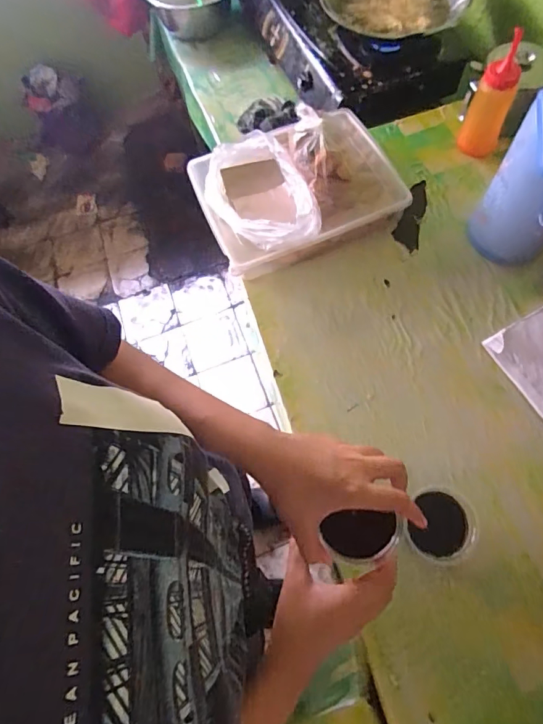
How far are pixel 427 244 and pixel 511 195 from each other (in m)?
0.175

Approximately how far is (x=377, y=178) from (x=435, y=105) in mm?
350

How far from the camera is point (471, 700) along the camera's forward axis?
0.567m

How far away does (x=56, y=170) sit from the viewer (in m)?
2.061

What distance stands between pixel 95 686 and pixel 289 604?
9.95 inches

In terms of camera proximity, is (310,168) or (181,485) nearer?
(181,485)

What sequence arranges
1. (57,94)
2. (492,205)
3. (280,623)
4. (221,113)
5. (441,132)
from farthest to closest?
(57,94) > (221,113) > (441,132) > (492,205) > (280,623)

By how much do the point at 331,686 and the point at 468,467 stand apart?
13.55 inches

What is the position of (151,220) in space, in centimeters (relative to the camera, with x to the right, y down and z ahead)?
(-58.7, -71.2, 213.4)

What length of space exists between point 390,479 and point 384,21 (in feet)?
3.441

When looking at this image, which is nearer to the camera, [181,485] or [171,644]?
[171,644]

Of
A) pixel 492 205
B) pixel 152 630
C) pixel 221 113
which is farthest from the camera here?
pixel 221 113

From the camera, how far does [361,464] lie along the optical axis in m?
0.384

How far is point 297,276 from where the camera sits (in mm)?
816

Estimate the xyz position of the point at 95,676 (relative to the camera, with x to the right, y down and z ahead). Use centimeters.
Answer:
(-7.2, 12.8, 20.1)

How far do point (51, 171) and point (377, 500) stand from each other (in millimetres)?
2277

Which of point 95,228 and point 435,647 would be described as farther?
point 95,228

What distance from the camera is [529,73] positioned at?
0.806 metres

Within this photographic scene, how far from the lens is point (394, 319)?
2.512 ft

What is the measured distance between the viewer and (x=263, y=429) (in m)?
0.396

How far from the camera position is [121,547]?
0.770 ft

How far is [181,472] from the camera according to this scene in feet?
0.930

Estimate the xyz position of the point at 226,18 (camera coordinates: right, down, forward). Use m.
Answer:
(-0.128, -0.985, 1.169)
